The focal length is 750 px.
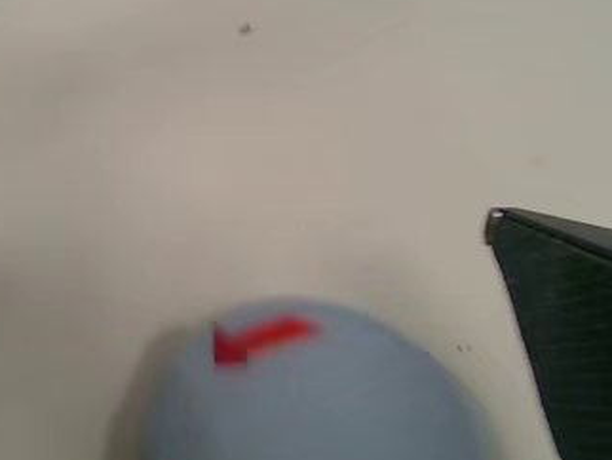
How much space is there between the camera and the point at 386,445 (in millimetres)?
115

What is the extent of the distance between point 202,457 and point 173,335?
0.101 ft

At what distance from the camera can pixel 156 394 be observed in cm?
12.4

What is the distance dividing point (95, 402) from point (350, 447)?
0.044 m

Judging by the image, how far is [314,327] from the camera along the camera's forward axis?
12.9 centimetres

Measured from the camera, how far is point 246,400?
11.9 centimetres

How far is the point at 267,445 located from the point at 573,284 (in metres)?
0.050

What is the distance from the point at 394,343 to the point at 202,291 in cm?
3.8

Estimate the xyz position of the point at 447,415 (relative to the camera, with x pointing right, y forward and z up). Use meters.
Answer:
(0.021, 0.121, -0.028)

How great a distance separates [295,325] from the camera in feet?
0.423

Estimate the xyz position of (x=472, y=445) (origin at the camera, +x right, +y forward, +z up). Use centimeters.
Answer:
(2.4, 11.9, -3.2)

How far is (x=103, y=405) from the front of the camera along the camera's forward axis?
0.126m

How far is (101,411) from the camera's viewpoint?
125 mm

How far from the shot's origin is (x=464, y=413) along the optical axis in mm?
123

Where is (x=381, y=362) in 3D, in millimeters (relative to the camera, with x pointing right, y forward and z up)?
(12, 126, -21)

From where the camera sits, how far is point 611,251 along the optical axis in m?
0.084
